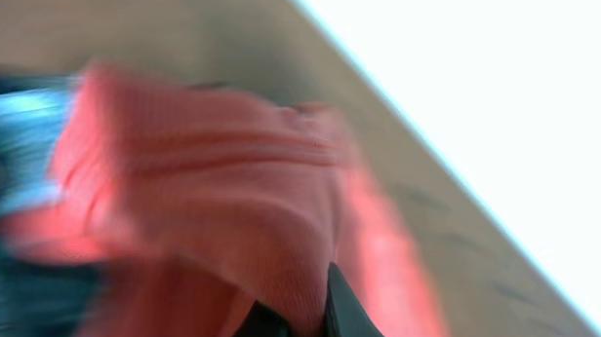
distance between the point at (381,192) and the point at (406,41) (cm): 17.9
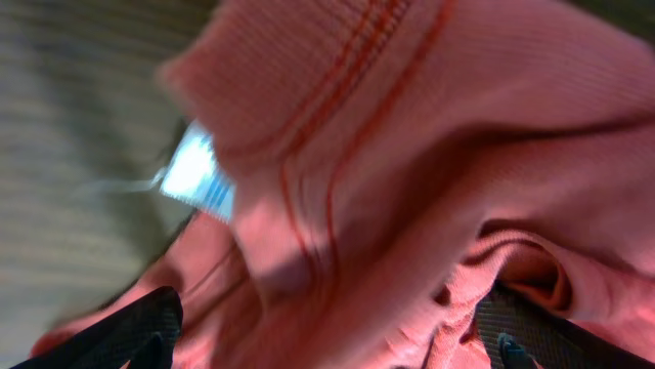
distance between the point at (61,78) and the point at (510,305) (cm): 11.0
